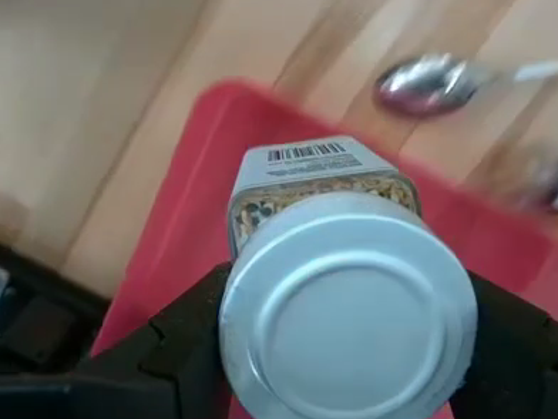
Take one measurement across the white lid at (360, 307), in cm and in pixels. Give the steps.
Physical span ~ 4.3 cm
Endpoints: (250, 413), (434, 237)
Span in pixels = sqrt((434 - 250)**2 + (413 - 237)**2) = 255 px
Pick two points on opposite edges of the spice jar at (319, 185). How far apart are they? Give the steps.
Physical span ~ 3.8 cm
Endpoints: (230, 206), (393, 168)
Span in pixels = sqrt((393 - 230)**2 + (206 - 168)**2) = 167 px
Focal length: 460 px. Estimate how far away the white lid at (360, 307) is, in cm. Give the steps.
Distance from the camera = focal length * physical span / span in pixels = 460 * 4.3 / 255 = 7.8 cm
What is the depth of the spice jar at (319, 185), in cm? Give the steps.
Distance from the camera = focal length * physical span / span in pixels = 460 * 3.8 / 167 = 10.5 cm
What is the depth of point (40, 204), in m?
0.292
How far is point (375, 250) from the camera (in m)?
0.074
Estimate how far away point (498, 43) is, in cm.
25.8
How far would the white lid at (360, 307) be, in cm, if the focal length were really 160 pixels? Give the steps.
Distance from the camera = focal length * physical span / span in pixels = 160 * 4.3 / 255 = 2.7 cm
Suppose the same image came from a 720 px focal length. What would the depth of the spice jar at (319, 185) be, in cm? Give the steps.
Distance from the camera = focal length * physical span / span in pixels = 720 * 3.8 / 167 = 16.4 cm
